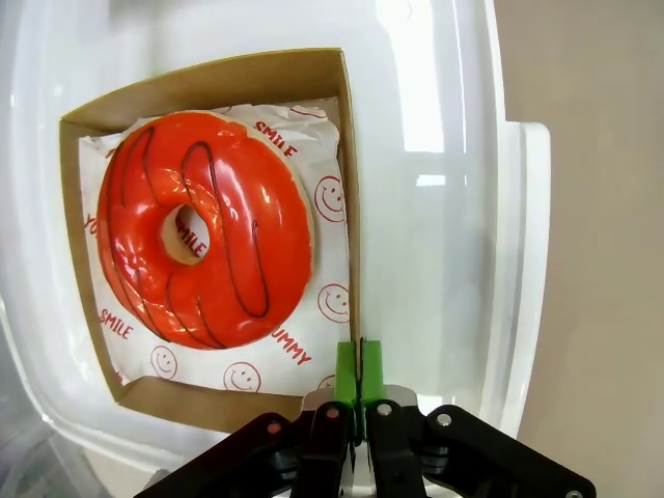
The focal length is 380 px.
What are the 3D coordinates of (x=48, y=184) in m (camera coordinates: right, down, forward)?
(-0.169, -0.042, 0.176)

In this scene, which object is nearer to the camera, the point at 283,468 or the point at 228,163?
the point at 283,468

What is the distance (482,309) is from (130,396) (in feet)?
0.567

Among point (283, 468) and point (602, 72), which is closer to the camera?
point (283, 468)

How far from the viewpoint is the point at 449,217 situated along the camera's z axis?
0.459 ft

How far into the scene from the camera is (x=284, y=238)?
12.1 centimetres

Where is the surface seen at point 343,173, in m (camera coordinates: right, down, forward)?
(0.004, -0.029, 0.134)

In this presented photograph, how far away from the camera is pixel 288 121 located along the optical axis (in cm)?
13.0

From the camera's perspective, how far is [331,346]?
0.159 m

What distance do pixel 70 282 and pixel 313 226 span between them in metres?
0.162

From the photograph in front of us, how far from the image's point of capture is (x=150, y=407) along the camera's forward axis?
0.160 meters

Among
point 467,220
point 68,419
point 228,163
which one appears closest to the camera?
point 228,163

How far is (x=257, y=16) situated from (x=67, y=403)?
272 mm

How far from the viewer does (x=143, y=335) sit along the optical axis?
170mm

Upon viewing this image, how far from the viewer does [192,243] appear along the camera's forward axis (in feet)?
0.490

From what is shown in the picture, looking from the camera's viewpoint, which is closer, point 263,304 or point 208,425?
point 263,304

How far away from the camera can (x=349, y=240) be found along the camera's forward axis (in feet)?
0.461

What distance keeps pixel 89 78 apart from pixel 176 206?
107mm

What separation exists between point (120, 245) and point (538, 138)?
0.499ft

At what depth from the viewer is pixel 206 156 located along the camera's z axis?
11.4 cm

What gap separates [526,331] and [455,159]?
6.9 cm

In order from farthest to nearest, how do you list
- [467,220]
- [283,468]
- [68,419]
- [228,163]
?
1. [68,419]
2. [467,220]
3. [228,163]
4. [283,468]

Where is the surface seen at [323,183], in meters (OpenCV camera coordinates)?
(-0.003, -0.026, 0.133)
